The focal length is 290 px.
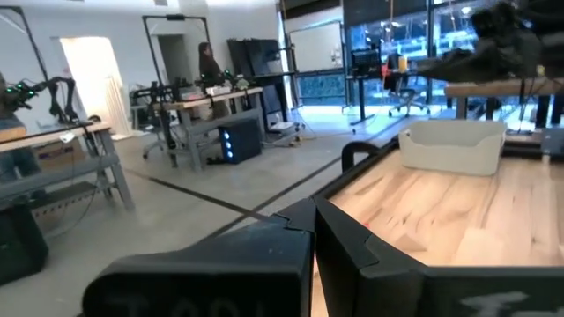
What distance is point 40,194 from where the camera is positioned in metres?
2.552

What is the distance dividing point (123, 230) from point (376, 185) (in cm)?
234.9

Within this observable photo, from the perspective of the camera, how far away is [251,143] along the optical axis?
3669 millimetres

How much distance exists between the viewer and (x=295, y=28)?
15.702 feet

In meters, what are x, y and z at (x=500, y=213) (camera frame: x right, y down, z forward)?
(0.326, 0.078, 0.429)

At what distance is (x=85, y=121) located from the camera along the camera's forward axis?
2521 millimetres

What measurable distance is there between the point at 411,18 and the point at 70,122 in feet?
13.656

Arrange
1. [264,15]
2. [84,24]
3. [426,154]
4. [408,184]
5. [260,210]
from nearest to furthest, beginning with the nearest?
[408,184], [426,154], [260,210], [84,24], [264,15]

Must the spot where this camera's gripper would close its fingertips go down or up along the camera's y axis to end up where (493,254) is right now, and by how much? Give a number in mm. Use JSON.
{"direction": "down", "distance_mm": 96}

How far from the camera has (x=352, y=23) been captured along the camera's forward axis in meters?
4.253

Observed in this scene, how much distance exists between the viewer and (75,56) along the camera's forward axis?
3.838 metres

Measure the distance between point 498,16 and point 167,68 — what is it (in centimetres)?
440.9

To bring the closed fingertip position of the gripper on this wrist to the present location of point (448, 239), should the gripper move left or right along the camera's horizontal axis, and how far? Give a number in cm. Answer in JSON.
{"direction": "right", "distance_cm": 21.3}

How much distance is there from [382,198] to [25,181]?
9.062 ft

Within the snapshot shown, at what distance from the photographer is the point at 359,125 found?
4240mm

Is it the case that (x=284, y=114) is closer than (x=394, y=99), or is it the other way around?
(x=394, y=99)

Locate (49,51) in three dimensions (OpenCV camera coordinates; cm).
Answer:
(-300.6, -141.1, 361.2)

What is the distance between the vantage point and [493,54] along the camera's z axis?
0.394 metres

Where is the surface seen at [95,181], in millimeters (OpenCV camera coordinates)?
(-1880, 199, 2811)

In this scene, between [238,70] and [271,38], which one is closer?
[238,70]

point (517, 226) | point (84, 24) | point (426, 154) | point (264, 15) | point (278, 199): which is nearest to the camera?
point (517, 226)

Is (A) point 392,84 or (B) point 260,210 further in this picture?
(A) point 392,84

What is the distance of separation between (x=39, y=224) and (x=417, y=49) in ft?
15.639

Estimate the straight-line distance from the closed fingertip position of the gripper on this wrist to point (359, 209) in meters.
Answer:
0.411

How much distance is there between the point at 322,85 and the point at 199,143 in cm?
240.3

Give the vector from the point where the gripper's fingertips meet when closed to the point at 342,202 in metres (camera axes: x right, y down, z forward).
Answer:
(0.097, 0.056, 0.422)

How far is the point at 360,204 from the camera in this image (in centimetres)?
51.4
